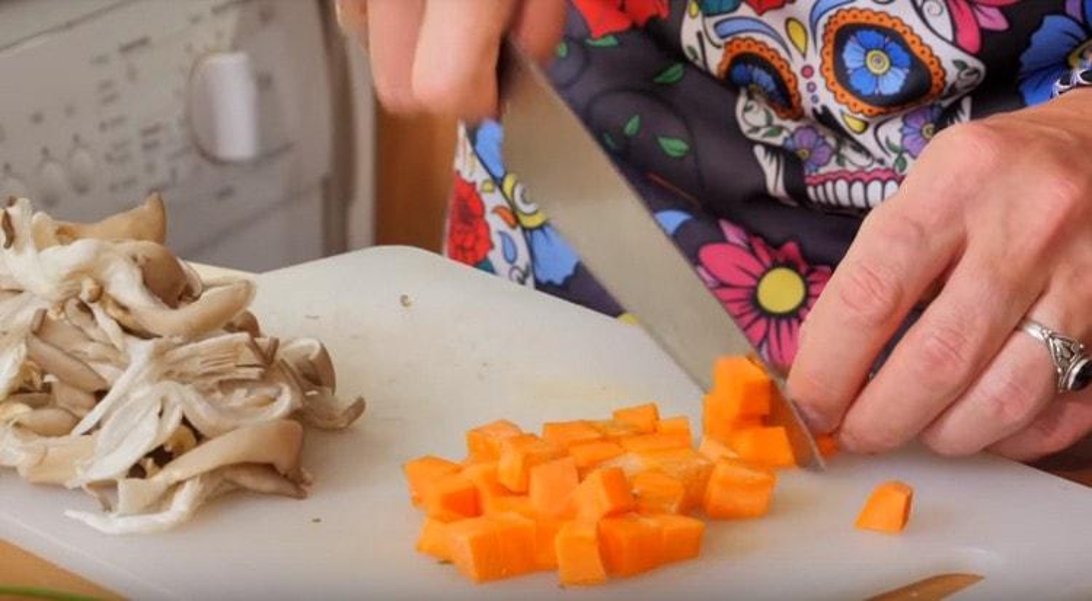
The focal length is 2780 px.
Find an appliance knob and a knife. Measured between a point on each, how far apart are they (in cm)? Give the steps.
Appliance knob: pixel (224, 106), depth ≈ 143.4 cm
Knife: pixel (622, 236), depth ≈ 98.3 cm
Gap in the image plane ≈ 20.7 cm
Depth gap = 143.4 - 98.3 = 45.1 cm
Distance = sqrt(gap in the image plane^2 + depth gap^2) = sqrt(20.7^2 + 45.1^2) = 49.6 cm
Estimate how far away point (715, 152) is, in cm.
113.5
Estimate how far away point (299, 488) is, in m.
0.94
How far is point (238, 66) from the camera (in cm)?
143.0
